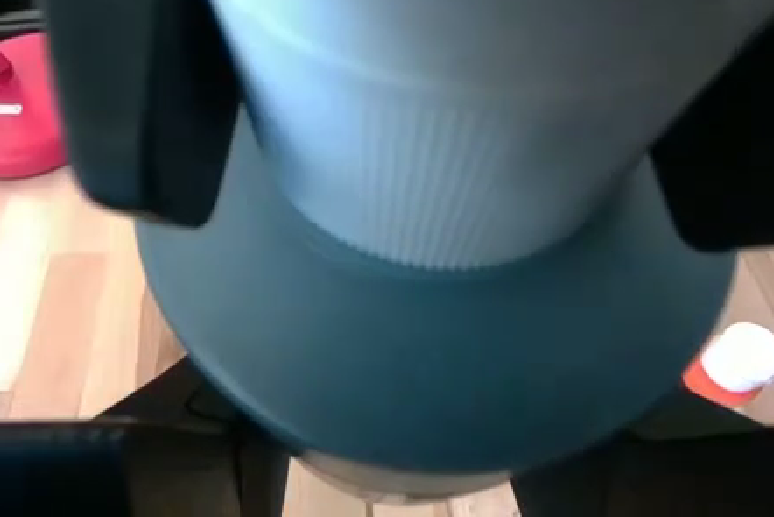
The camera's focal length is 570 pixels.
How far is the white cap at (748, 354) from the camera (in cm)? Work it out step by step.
Actual size ≈ 3.3 cm
Edges: (719, 384), (771, 332)
Size in pixels = sqrt((771 - 719)^2 + (384 - 332)^2) = 74 px
Distance from the camera = focal length * actual size / size in pixels = 570 * 3.3 / 74 = 25.4 cm
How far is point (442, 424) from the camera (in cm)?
6.1
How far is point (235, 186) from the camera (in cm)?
7.0
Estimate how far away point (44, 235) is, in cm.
41.6
